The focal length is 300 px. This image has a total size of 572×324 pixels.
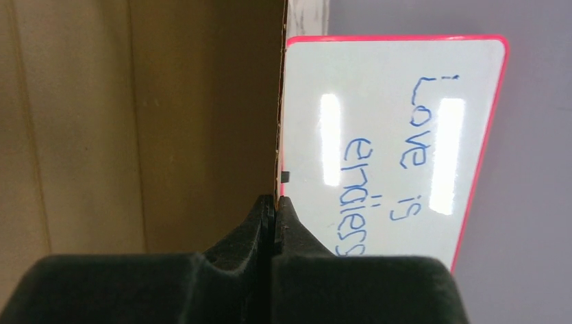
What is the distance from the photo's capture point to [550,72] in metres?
0.370

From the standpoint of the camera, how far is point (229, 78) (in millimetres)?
174

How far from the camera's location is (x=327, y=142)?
0.352 m

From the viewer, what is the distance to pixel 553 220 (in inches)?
16.95

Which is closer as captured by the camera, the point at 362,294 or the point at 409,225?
the point at 362,294

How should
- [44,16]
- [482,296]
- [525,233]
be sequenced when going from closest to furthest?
1. [44,16]
2. [525,233]
3. [482,296]

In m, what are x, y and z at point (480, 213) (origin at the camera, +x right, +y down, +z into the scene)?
(0.318, 0.084, 0.479)

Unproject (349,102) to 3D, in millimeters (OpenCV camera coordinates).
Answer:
(72, -68, 340)

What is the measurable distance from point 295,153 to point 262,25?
0.197 meters

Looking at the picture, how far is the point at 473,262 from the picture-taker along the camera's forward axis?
1.699ft

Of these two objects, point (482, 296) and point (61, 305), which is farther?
point (482, 296)

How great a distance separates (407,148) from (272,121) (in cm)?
27.1

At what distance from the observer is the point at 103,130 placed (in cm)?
16.6

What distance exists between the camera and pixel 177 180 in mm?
195

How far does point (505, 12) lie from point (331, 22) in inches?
9.05

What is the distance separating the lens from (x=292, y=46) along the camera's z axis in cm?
30.3

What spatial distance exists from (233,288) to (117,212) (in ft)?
0.536

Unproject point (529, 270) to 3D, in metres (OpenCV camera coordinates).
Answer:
(0.396, 0.176, 0.475)

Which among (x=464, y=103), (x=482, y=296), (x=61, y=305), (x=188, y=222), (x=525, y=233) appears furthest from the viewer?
(x=482, y=296)

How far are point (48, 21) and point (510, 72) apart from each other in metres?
0.483

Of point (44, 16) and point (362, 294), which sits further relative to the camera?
point (44, 16)

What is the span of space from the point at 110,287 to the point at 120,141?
0.168m

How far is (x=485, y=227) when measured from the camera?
484 millimetres
